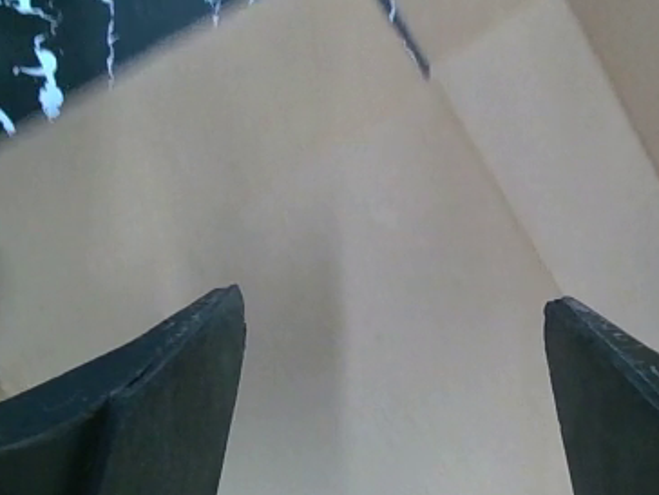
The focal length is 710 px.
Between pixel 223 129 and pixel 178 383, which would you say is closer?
pixel 178 383

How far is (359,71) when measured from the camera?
324mm

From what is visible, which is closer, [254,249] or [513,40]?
[254,249]

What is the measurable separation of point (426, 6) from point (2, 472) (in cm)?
30.8

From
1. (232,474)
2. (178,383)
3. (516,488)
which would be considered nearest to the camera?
(178,383)

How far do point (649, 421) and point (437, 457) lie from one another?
0.225m

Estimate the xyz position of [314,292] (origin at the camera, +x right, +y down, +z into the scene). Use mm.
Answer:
(-6, 19, 303)

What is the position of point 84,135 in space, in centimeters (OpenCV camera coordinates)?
(-9.8, -4.6, 29.6)

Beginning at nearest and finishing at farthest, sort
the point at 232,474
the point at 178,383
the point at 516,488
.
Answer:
1. the point at 178,383
2. the point at 232,474
3. the point at 516,488

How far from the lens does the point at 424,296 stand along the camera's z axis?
1.022ft

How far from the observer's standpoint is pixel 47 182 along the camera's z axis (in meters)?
0.290

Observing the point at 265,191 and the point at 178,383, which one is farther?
the point at 265,191

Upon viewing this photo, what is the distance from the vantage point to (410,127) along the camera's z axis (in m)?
0.324

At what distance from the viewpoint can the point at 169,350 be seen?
11.2cm

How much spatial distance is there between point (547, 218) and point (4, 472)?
29.3cm

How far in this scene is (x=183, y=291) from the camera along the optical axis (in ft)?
0.960

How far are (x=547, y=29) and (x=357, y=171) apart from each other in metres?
0.114

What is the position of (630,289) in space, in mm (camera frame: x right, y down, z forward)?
(145, 20, 326)

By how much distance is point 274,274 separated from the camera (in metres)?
0.301

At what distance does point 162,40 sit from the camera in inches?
12.21

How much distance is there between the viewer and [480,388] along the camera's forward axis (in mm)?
310

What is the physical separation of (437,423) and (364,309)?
0.191 feet

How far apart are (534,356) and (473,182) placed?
0.085 m
